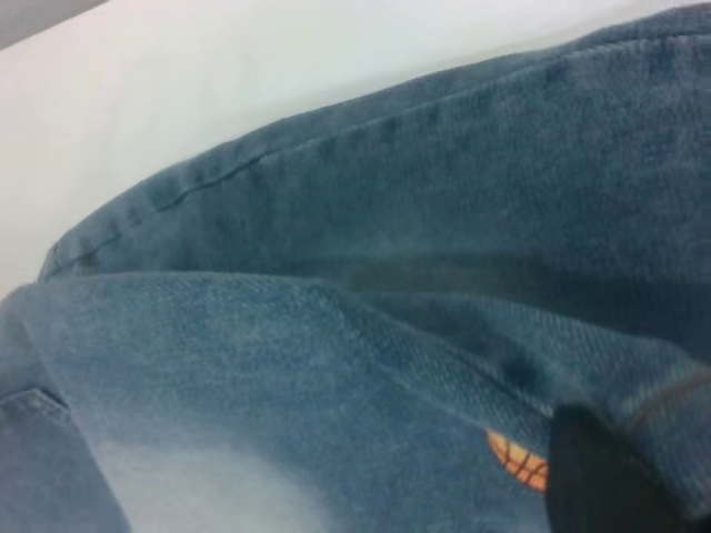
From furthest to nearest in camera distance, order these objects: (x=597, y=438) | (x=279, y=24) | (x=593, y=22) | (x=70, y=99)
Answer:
(x=70, y=99) > (x=279, y=24) > (x=593, y=22) > (x=597, y=438)

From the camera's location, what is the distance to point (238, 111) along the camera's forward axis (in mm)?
321

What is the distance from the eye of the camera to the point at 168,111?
35.8cm

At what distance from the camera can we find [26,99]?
465 millimetres

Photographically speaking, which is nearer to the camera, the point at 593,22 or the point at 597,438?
the point at 597,438

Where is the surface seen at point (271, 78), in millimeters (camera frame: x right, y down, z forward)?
(-35, -88, 307)

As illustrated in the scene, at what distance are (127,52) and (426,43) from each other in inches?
8.12

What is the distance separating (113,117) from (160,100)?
46mm

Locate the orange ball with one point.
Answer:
[517, 460]

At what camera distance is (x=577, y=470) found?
10.4cm

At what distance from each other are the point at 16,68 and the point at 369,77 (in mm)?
327

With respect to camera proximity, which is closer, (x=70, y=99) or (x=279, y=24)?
(x=279, y=24)

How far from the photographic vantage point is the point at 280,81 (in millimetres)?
303

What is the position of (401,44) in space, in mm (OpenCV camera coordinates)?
(20, -87, 260)

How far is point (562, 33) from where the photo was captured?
21.8 cm

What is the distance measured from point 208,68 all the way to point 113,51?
0.091 m

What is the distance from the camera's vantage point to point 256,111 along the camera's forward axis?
12.33 inches

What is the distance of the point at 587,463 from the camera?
102 mm
